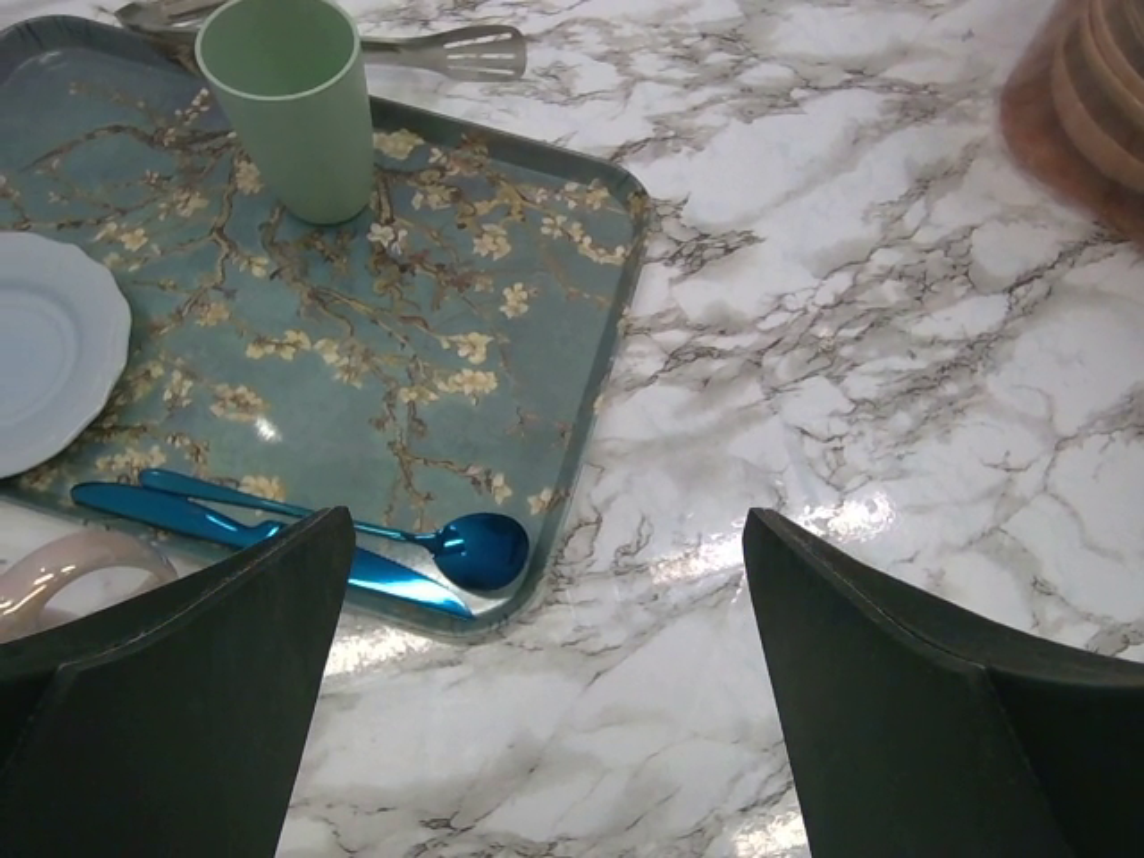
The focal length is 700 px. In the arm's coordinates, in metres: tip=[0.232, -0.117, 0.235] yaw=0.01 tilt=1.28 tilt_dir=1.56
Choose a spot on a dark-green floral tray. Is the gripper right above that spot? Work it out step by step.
Dark-green floral tray: at (399, 365)
Spot straight below the gripper: (536, 646)
Error right in the image ≈ -0.080 m
Error up in the image ≈ 0.153 m
Image right, in the arm's axes = (cos(yaw), sin(yaw)) = (cos(0.01), sin(0.01)) = (1.000, 0.010)
Image up, in the arm's axes = (-sin(yaw), cos(yaw)) = (-0.010, 1.000)
Move = error right × image right + error up × image up = -0.080 × (1.000, 0.010) + 0.153 × (-0.010, 1.000) = (-0.082, 0.152) m
Target = tip + move = (0.232, -0.117) + (-0.082, 0.152) = (0.150, 0.035) m
Distance to move = √((-0.082)² + 0.152²) = 0.173 m
Lined up (within 0.02 m)? 0.173 ≥ 0.02, so no
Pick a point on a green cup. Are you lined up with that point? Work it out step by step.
Green cup: at (279, 61)
Spot straight below the gripper: (536, 646)
Error right in the image ≈ -0.145 m
Error up in the image ≈ 0.293 m
Image right, in the arm's axes = (cos(yaw), sin(yaw)) = (cos(0.01), sin(0.01)) = (1.000, 0.010)
Image up, in the arm's axes = (-sin(yaw), cos(yaw)) = (-0.010, 1.000)
Move = error right × image right + error up × image up = -0.145 × (1.000, 0.010) + 0.293 × (-0.010, 1.000) = (-0.148, 0.292) m
Target = tip + move = (0.232, -0.117) + (-0.148, 0.292) = (0.084, 0.175) m
Distance to move = √((-0.148)² + 0.292²) = 0.327 m
Lined up (within 0.02 m)? 0.327 ≥ 0.02, so no
